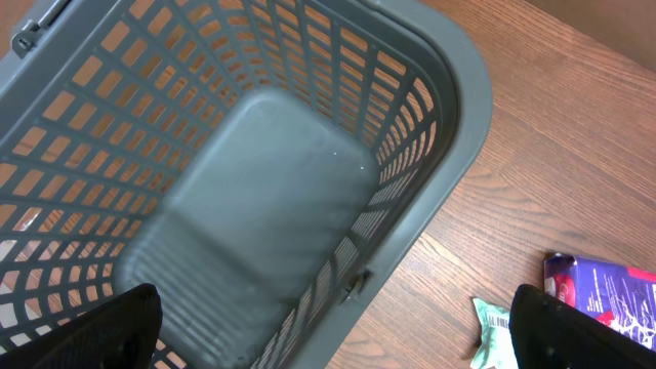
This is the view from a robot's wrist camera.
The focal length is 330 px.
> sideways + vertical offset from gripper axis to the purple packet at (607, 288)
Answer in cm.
right: 32.1cm; down: 20.1cm
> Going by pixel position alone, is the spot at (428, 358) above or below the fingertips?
below
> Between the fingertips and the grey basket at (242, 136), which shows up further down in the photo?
the fingertips
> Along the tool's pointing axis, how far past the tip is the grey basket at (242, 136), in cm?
38.6cm
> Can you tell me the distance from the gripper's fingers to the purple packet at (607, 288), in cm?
43.7cm
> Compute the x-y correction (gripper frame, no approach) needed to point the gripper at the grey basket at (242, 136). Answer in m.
left: 0.124m; down: 0.074m
